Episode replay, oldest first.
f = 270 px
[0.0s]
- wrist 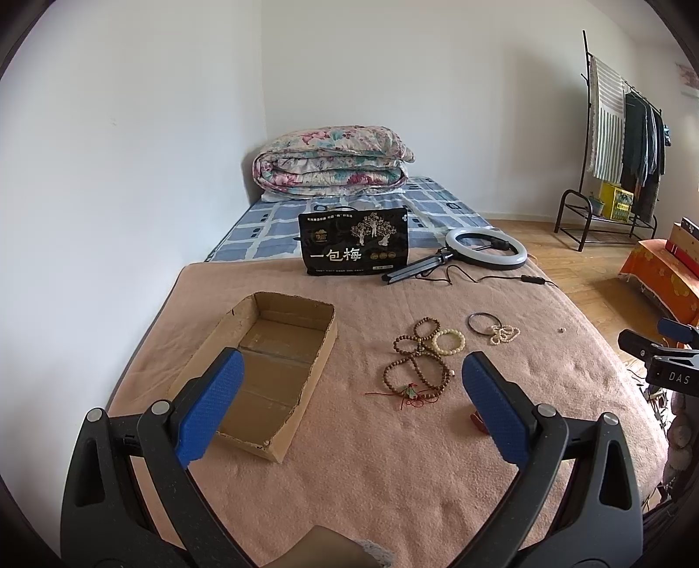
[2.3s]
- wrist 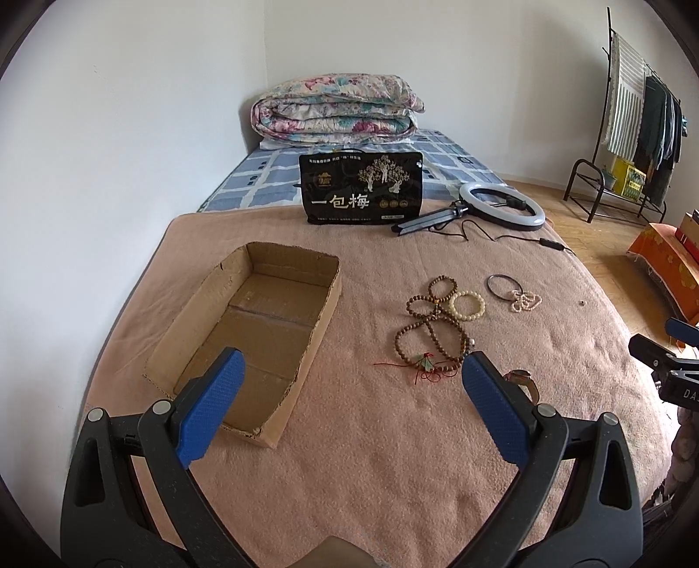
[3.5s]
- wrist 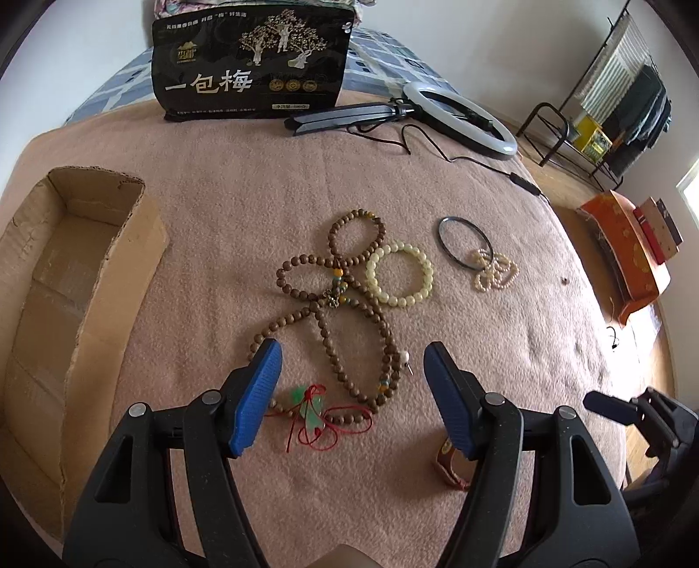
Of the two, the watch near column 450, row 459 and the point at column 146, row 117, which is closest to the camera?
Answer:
the watch near column 450, row 459
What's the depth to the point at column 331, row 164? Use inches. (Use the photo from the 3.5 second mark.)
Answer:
10.6 in
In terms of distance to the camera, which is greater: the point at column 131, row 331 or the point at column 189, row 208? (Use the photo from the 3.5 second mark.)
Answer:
the point at column 189, row 208
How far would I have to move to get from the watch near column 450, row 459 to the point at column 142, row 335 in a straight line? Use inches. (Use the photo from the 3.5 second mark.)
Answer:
9.0 in
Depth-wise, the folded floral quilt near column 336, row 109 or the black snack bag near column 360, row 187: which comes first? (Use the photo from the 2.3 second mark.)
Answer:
the black snack bag
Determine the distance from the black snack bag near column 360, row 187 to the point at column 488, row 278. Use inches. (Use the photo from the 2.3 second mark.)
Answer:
11.5 in
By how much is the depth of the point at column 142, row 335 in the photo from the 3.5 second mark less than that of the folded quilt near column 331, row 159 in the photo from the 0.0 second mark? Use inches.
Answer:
39.4 in
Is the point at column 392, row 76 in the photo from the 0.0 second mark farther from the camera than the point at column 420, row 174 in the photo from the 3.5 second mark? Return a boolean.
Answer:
true
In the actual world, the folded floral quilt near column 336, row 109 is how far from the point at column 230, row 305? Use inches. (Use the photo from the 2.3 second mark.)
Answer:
38.1 in
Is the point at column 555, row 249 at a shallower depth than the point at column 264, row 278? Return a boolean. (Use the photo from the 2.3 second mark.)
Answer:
false
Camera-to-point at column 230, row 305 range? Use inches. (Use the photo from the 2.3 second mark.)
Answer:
14.8 in
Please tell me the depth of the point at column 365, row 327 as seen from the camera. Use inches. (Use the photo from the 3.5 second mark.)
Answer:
7.5 in
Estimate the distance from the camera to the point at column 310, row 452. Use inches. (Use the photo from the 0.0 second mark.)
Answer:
11.0 in
